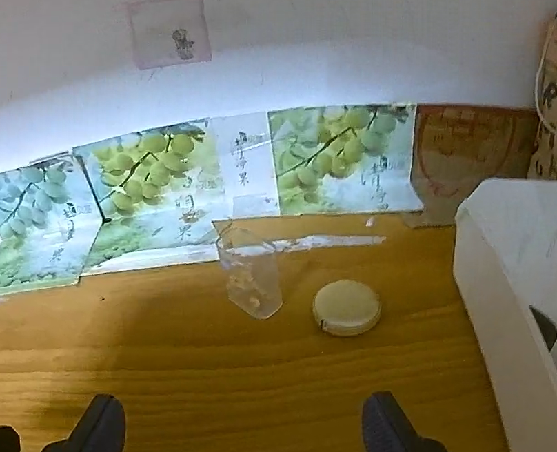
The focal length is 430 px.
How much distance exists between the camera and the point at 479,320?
294 mm

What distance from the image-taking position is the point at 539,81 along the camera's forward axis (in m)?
0.402

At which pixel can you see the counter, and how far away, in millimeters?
[170,353], 319 millimeters

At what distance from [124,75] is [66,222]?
0.664 feet

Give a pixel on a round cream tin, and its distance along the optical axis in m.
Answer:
[346,309], 0.323 m

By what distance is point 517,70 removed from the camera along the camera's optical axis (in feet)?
1.319

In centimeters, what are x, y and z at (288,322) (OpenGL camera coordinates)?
(0.8, -7.7, -33.7)

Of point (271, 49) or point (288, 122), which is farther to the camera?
point (288, 122)

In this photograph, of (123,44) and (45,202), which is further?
(45,202)

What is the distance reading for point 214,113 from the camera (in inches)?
16.67

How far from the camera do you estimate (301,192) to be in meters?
0.484

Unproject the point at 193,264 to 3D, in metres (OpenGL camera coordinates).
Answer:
(-0.082, -0.036, -0.405)

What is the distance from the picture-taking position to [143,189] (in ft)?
1.544

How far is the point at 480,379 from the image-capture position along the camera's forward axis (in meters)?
0.275

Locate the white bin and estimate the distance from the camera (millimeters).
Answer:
(508, 326), 237 millimeters

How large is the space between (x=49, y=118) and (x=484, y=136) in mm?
487

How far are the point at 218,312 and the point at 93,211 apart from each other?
23.0cm

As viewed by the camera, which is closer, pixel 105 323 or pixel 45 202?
pixel 105 323

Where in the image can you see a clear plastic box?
[253,278]

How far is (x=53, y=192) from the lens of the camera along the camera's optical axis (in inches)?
17.89

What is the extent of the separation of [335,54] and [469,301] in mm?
259
